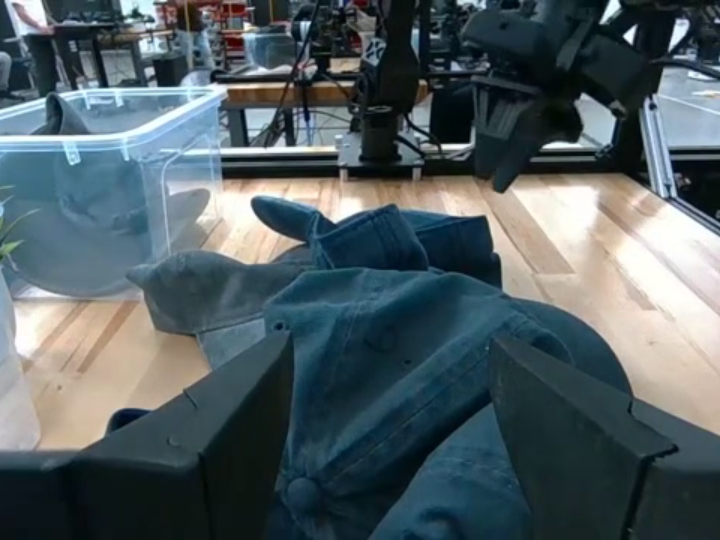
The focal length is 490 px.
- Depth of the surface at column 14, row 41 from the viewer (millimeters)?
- Its depth is about 3732 millimeters.
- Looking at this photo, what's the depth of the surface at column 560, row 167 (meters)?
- About 0.734 meters from the camera.
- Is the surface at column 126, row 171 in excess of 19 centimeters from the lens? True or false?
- True.
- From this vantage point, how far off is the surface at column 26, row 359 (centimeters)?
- It's about 36.4 centimeters away.
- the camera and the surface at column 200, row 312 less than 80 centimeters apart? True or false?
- True.
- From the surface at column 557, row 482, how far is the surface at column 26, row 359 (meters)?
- 0.405 meters or so.
